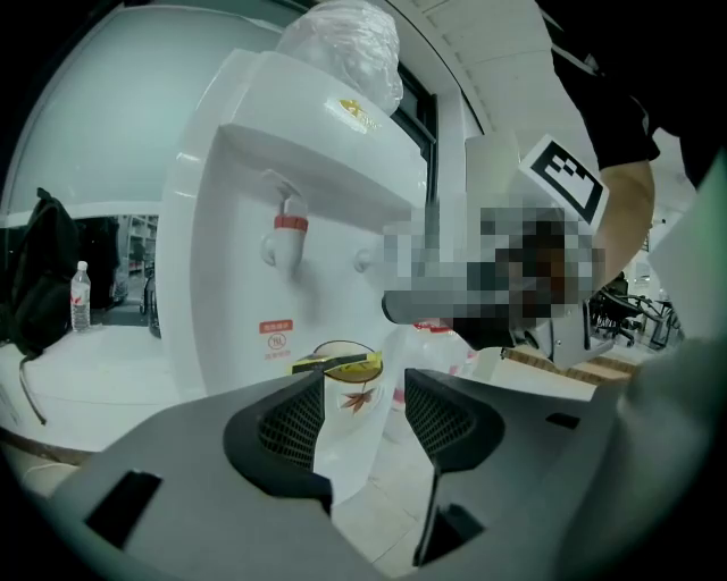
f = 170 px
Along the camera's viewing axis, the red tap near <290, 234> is 4.6 inches out.
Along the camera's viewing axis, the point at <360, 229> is 8.9 inches out.
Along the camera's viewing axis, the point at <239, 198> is 5.0 inches out.
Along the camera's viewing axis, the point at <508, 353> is 53.8 inches out.
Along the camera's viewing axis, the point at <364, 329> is 10.3 inches out.
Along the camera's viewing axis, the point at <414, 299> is 4.7 inches out.
